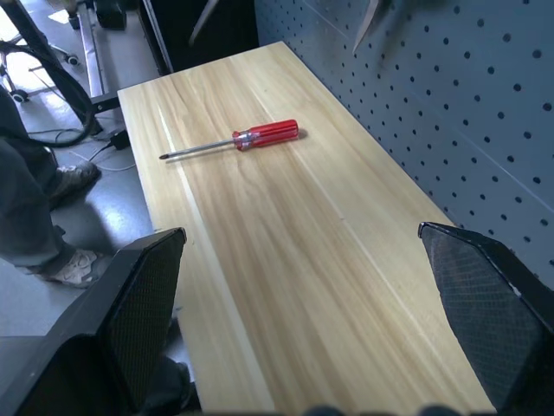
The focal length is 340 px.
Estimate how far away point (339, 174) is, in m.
0.40
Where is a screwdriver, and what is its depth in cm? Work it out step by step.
Pixel: (278, 132)
Edges: (159, 158), (298, 127)
Size in pixels = √((298 − 159)² + (158 − 127)²) = 142 px
True size ≈ 18.2 cm
Distance = focal length × true size / size in pixels = 340 × 18.2 / 142 = 43.6 cm
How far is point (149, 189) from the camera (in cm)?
41.5
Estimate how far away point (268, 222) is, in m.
0.37
